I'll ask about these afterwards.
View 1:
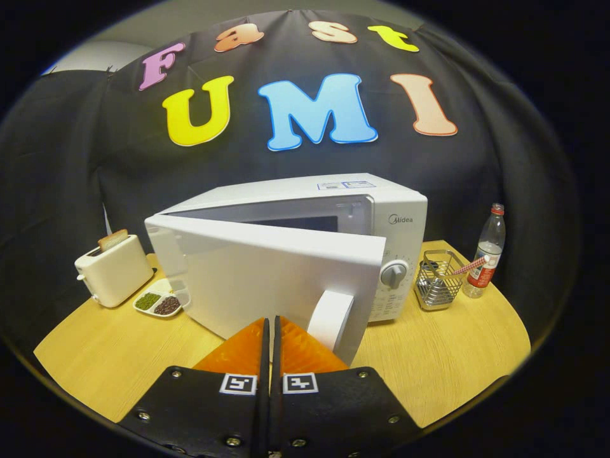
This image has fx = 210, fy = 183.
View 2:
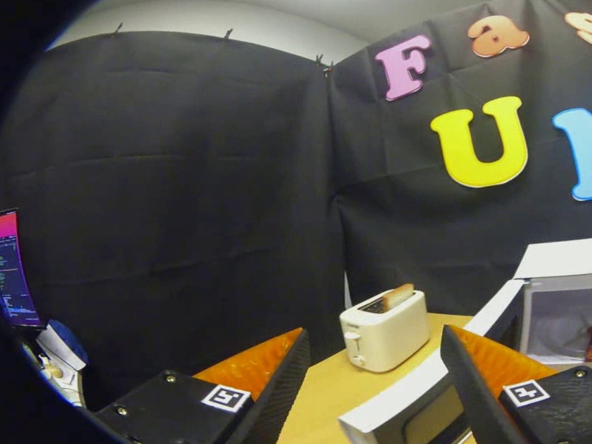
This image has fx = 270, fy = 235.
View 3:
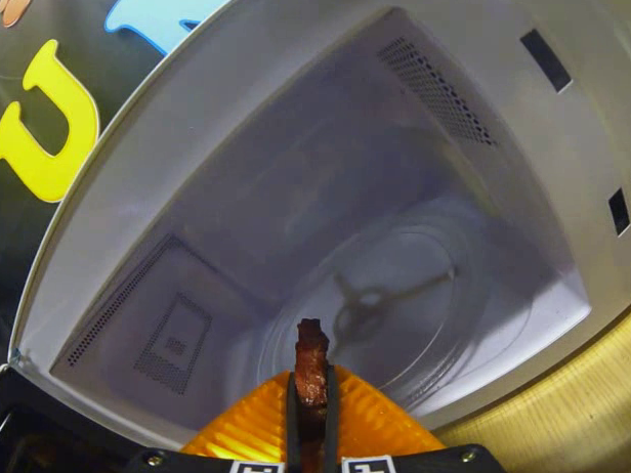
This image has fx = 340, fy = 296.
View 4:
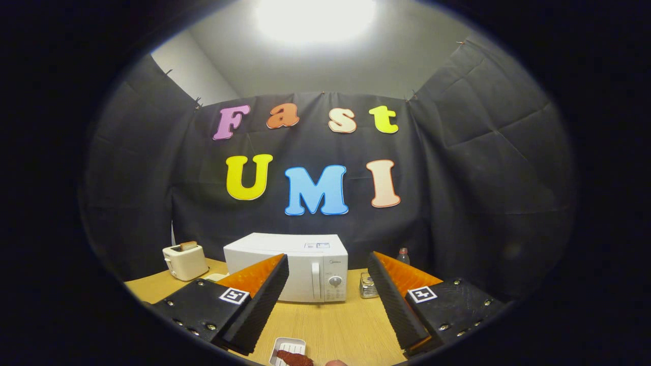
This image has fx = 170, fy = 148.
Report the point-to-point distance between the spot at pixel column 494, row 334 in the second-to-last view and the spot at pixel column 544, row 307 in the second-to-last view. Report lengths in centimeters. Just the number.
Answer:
3.4
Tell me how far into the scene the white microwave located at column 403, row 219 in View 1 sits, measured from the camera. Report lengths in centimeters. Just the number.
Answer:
21.7
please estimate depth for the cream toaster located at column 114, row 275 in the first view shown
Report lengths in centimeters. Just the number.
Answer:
36.0
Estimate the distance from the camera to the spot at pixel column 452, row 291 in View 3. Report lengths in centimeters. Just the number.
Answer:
21.3
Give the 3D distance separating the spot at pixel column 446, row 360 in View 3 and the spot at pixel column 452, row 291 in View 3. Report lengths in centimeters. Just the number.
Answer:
5.8
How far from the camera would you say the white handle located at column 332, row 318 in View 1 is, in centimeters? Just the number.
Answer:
11.5
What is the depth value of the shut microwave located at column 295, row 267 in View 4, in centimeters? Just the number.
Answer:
41.8
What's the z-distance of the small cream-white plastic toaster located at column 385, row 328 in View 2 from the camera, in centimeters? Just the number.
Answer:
46.4
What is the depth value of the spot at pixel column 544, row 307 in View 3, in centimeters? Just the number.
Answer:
15.0
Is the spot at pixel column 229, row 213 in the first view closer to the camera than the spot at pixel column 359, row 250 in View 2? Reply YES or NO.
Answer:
YES
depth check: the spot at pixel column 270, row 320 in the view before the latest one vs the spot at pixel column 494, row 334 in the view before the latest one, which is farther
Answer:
spot at pixel column 270, row 320 in the view before the latest one
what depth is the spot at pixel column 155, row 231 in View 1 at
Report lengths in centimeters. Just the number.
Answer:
22.7
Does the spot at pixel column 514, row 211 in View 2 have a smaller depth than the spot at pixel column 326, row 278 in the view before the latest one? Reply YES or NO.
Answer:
NO
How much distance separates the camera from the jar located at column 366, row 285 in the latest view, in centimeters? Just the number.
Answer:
47.5
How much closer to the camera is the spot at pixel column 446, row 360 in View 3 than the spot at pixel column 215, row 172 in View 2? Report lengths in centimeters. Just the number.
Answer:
65.7
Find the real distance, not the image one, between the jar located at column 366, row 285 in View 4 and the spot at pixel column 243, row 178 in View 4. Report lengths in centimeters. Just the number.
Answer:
89.3
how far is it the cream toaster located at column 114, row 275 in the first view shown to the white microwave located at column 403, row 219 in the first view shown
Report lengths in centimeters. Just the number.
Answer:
64.1
